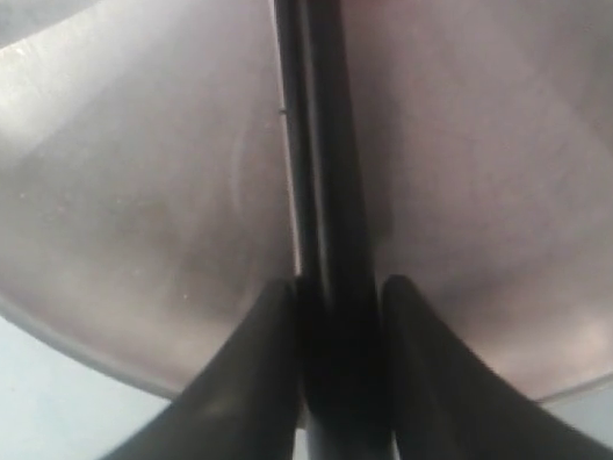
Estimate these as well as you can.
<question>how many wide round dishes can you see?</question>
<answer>there's just one.</answer>
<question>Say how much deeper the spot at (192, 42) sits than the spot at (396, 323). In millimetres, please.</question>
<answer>30 millimetres</answer>
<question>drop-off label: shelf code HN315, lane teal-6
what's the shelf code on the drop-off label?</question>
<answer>the shelf code is HN315.</answer>
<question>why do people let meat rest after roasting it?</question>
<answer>resting helps the meat hold on to its juices when it's cut.</answer>
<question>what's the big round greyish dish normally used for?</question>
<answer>it's normally used for holding or serving food.</answer>
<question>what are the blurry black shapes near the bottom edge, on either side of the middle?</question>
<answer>they look like the fingers of a gripper.</answer>
